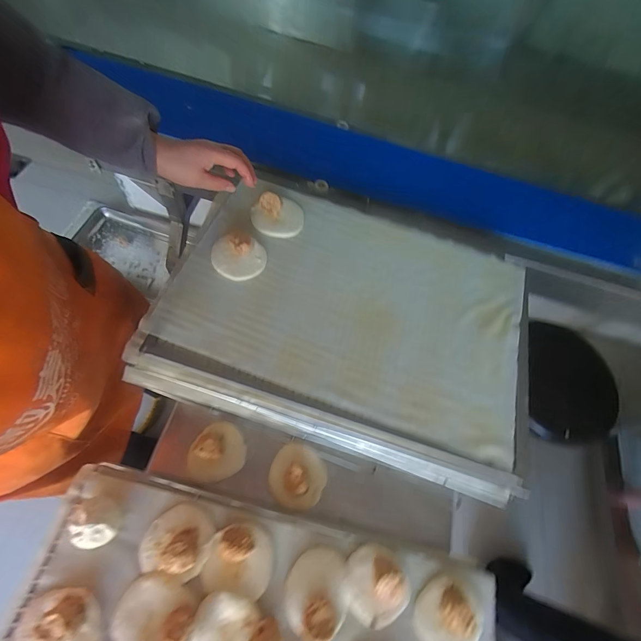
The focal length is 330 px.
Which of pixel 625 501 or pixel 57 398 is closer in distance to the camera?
pixel 57 398

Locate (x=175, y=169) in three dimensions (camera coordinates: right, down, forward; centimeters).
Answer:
(-20.6, -21.4, 46.4)

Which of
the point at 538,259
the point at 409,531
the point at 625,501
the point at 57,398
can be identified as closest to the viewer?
the point at 57,398

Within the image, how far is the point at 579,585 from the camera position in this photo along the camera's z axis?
131.1 cm

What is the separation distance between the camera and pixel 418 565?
473 millimetres

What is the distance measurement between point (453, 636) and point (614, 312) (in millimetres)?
855

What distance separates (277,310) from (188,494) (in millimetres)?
301

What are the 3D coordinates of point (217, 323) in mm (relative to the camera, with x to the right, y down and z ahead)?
(-164, 5, 523)

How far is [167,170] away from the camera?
0.465 m

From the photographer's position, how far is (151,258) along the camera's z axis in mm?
1559

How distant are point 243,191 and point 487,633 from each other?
805 millimetres

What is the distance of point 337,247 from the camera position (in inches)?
24.11

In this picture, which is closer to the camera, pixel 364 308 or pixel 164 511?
pixel 164 511

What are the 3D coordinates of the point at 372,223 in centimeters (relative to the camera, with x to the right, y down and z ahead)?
(10.3, -19.2, 65.0)

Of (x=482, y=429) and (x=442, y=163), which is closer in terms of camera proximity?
(x=482, y=429)

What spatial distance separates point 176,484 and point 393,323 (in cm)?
42.2

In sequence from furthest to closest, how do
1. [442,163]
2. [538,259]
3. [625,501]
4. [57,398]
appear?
[625,501], [442,163], [538,259], [57,398]

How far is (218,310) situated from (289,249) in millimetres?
171

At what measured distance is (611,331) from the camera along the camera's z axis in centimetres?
161.0

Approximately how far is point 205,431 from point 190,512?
11.4 centimetres

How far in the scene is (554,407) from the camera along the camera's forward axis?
857mm

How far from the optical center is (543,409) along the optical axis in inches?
34.39

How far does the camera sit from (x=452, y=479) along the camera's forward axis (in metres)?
0.482
